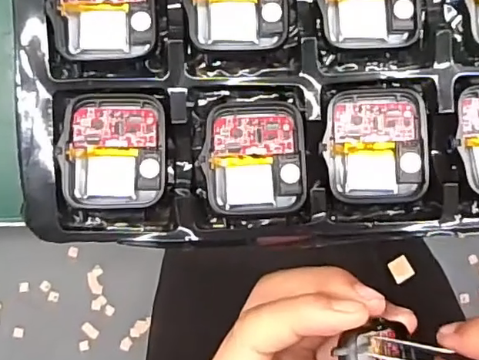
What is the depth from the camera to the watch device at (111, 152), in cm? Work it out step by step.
Edges: (110, 97), (110, 208)
Actual size parallel to the image plane ≈ 4.1 cm
Size in the image = 208 − 97 = 111 px
Focal length ≈ 550 px
Distance = focal length × actual size / size in the image = 550 × 4.1 / 111 = 20.3 cm
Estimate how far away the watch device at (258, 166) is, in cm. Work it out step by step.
Edges: (251, 105), (251, 214)
Actual size parallel to the image plane ≈ 4.0 cm
Size in the image = 214 − 105 = 109 px
Distance = focal length × actual size / size in the image = 550 × 4.0 / 109 = 20.2 cm
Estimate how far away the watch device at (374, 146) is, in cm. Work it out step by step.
Edges: (374, 91), (374, 203)
Actual size parallel to the image plane ≈ 4.2 cm
Size in the image = 203 − 91 = 112 px
Distance = focal length × actual size / size in the image = 550 × 4.2 / 112 = 20.6 cm
